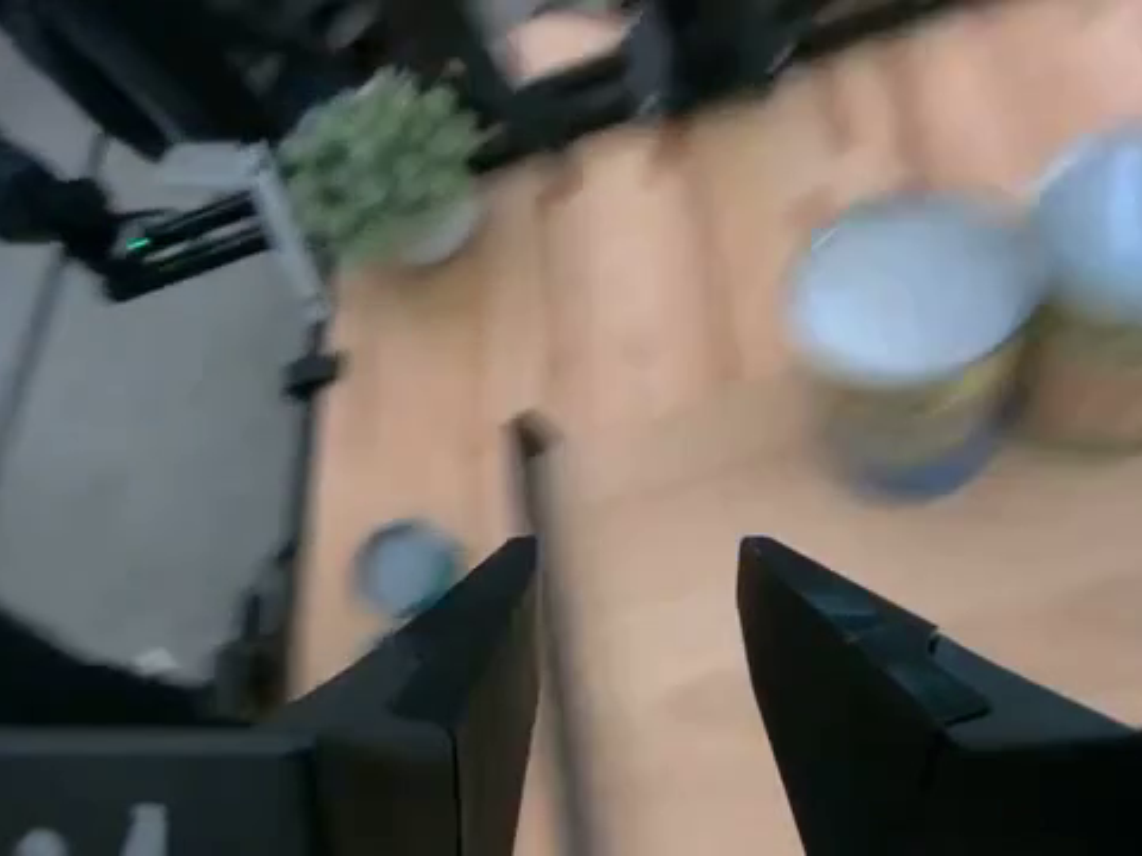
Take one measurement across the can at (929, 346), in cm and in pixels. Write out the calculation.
Actual size ≈ 6.7 cm
Endpoints: (790, 307), (1014, 370)
Apparent size = √((1014 − 790)² + (370 − 307)²) = 233 px
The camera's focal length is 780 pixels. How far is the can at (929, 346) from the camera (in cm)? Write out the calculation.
Distance = focal length × actual size ÷ apparent size = 780 × 6.7 ÷ 233 = 22.4 cm
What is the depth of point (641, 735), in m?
0.290
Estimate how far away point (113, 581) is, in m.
1.799
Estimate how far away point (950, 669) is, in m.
0.067
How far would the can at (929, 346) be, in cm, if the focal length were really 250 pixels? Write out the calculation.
Distance = focal length × actual size ÷ apparent size = 250 × 6.7 ÷ 233 = 7.2 cm
